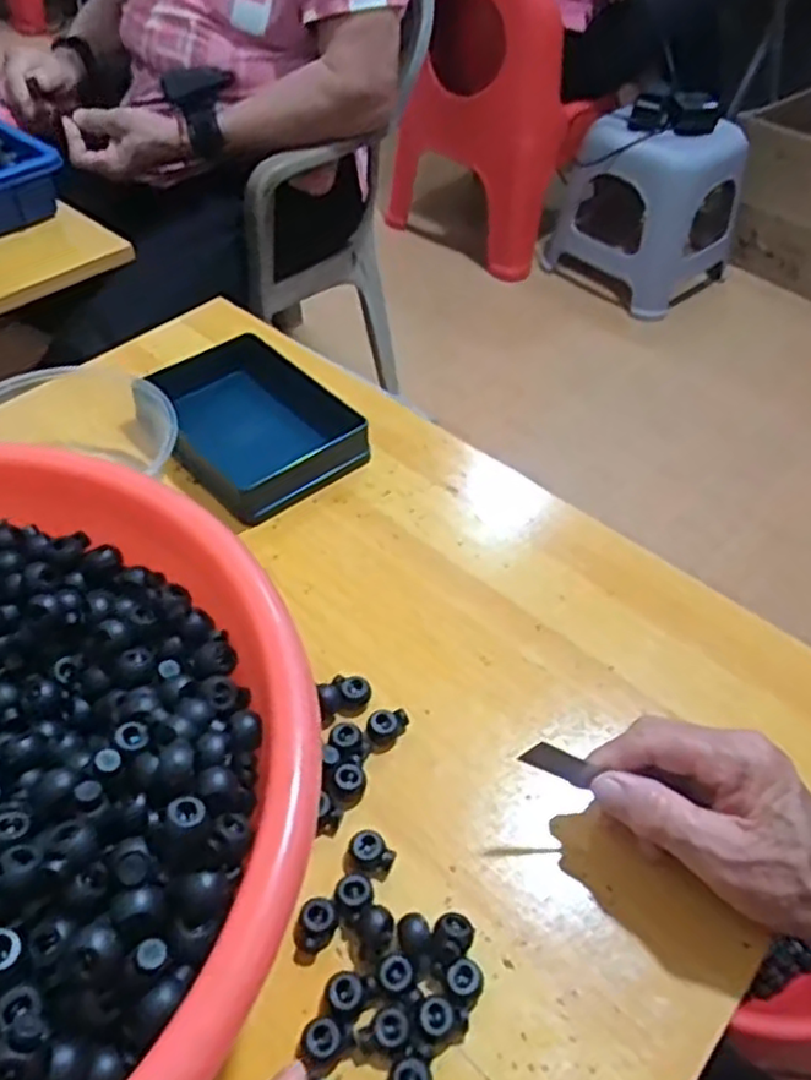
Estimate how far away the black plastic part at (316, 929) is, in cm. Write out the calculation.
Edge pixels: (326, 898), (305, 962)
Real span ≈ 3.0 cm
Apparent span = √((326 - 305)² + (962 - 898)²) = 67 px
Focal length ≈ 810 px
Depth = focal length · real span / apparent span = 810 · 3.0 / 67 = 36.3 cm
